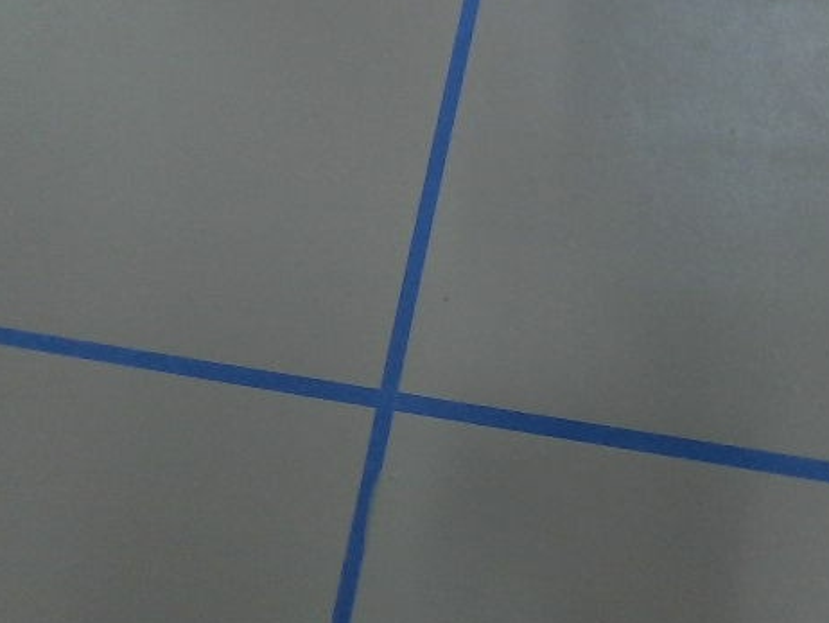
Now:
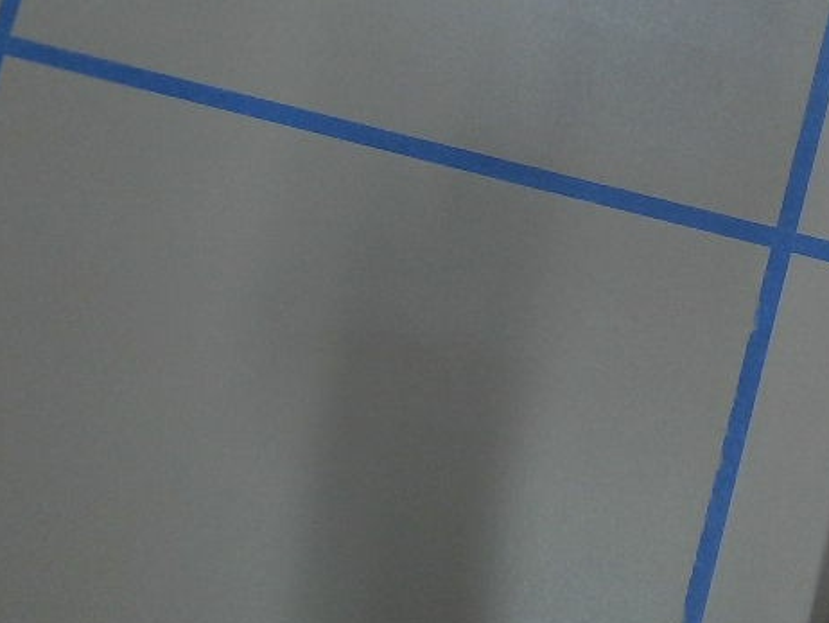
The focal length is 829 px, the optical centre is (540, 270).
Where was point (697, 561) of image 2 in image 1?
out of view
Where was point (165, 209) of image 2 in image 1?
[568, 556]
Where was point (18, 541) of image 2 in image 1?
out of view
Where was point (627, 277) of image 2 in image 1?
out of view
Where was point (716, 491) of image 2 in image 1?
out of view
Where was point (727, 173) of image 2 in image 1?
out of view
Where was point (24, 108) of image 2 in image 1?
[416, 463]
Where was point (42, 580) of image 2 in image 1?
out of view
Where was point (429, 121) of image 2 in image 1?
[828, 440]
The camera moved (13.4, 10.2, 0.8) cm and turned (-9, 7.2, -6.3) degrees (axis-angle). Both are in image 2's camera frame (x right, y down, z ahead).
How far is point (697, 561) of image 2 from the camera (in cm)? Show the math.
Match in image 1: out of view, so can't triangulate
Depth by eye ≈ 39.1 cm
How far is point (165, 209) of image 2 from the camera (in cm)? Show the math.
Match in image 1: (568, 556)
Lens distortion: small
With the camera's turn undone = (568, 556) rotated by (9, -7.2, 6.3) degrees = (441, 414)
Shift in x = 441 − 165 = 276 px
Pixels from centre = 441 − 540 = -99 px
Depth = (focal length × move right − pixels from centre × move ahead) / shift = (829 × 13.4 − (-99) × 0.8) / 276 = (11108.6 − (-79.2)) / 276 = 11187.8 / 276 = 40.5 cm
